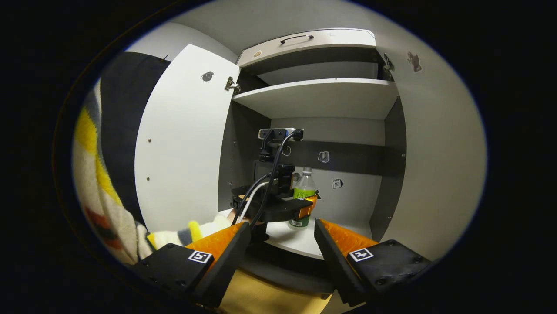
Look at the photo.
The camera is separated from point (167, 137) by 24.5 centimeters.
Judging by eye, point (170, 109) is 23.5 centimeters from the camera.
Along the camera's viewing axis, point (313, 177) is 48.2 centimeters out.
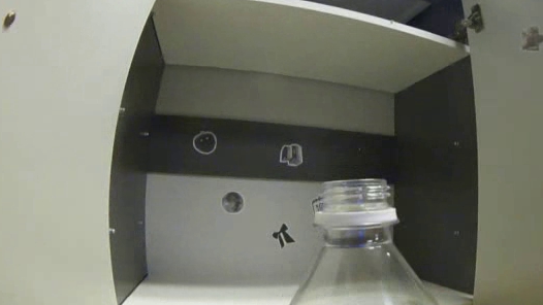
The camera is separated from point (358, 113) by 67.8 centimeters.
Judging by eye, point (467, 82) is 45.3 centimeters from the camera.
Along the camera's viewing axis, point (422, 228) is 53.8 centimeters out.
